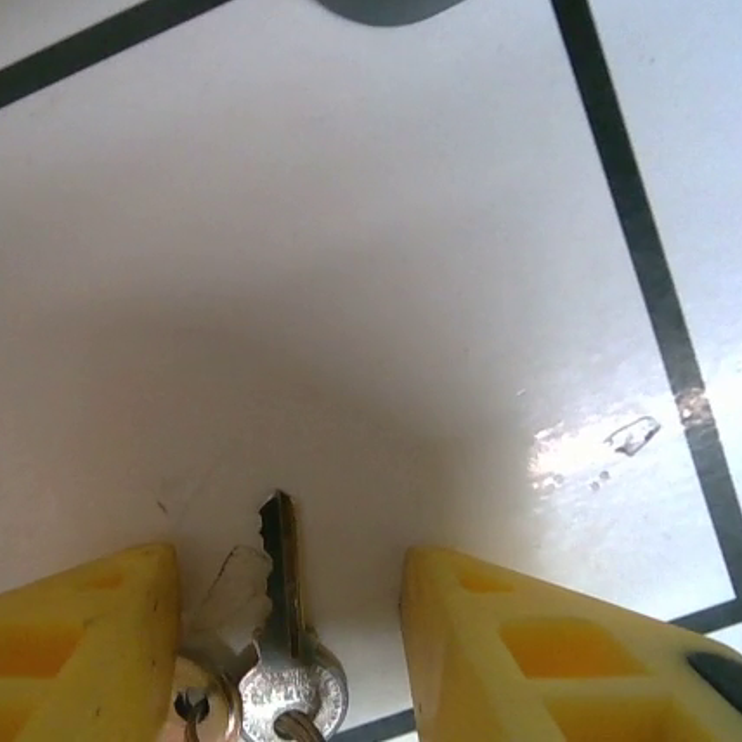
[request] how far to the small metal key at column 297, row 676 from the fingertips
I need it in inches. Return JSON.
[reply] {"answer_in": 0.6}
